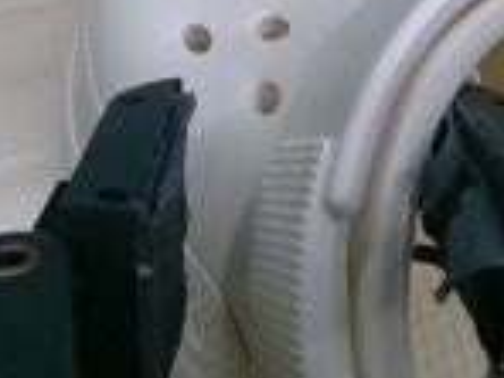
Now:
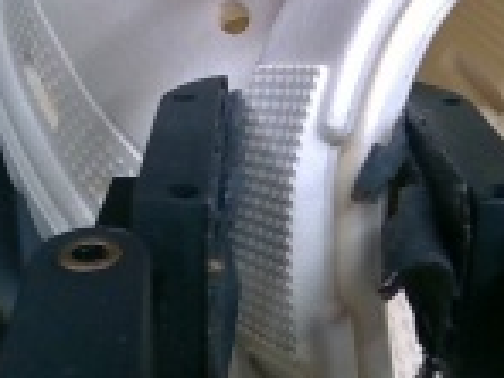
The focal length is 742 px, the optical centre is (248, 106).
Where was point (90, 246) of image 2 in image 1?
on the gripper
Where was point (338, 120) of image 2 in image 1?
moved
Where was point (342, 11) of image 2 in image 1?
moved
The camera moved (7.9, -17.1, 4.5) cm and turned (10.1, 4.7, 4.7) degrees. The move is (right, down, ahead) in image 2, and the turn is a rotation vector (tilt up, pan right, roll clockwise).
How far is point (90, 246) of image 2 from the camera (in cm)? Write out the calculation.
In image 1: it moves with the camera, so can't triangulate
Estimated depth ~ 7.3 cm
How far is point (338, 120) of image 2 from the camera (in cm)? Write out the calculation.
In image 1: it moved, so can't triangulate
Estimated depth ~ 8.7 cm
